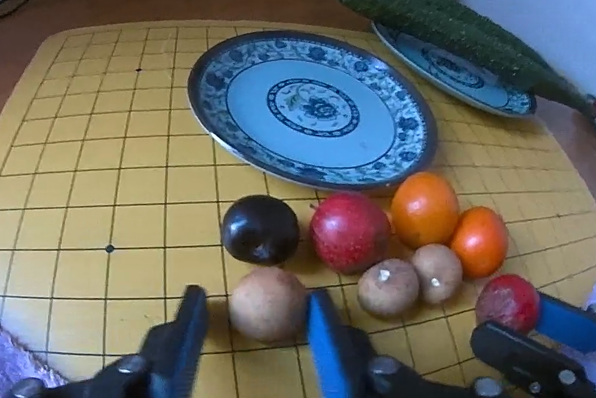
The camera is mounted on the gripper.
### Where the larger red apple at pixel (350, 232) currently is, that's where the dark plum at pixel (261, 229) should go; what's the move in the camera's left/right, up/down and forward/back directions?
(a) 0.032 meters right, 0.001 meters down and 0.001 meters back (b) 0.032 meters left, 0.001 meters down and 0.001 meters back
a

### Given that the larger red apple won't move, must the blue-and-white patterned plate at pixel (211, 112) go left or right to reach it?
(a) right (b) left
a

### Which is it for the blue-and-white patterned plate at pixel (211, 112) to reach the round brown fruit at pixel (267, 303): farther from the camera, or closer to it?
(a) closer (b) farther
a

### Is the larger red apple narrow enough for the robot's fingers, which open to 0.016 meters?
(a) No (b) Yes
a

### Tell me whether the blue-and-white patterned plate at pixel (211, 112) needs to go down or up in the image to reach the dark plum.
(a) up (b) down
b

### Vertically in the frame, which direction is the dark plum from the round brown fruit at pixel (267, 303): down or up?
(a) up (b) down
a

